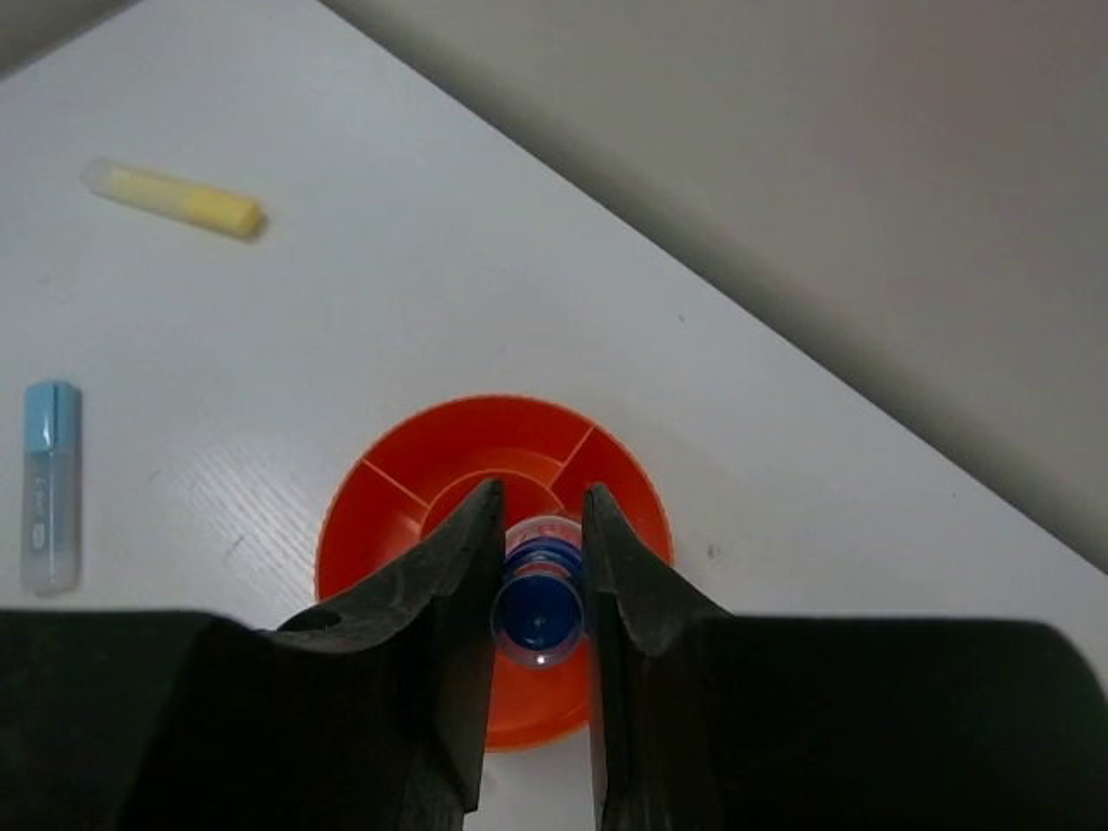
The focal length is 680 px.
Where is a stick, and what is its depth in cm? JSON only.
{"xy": [179, 201], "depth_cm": 43.0}
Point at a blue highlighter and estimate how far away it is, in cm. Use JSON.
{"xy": [49, 485], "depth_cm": 35.9}
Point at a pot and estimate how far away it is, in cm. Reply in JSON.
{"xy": [385, 520], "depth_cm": 30.3}
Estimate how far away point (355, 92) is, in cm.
49.1
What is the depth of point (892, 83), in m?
0.286
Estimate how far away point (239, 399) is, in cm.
39.8
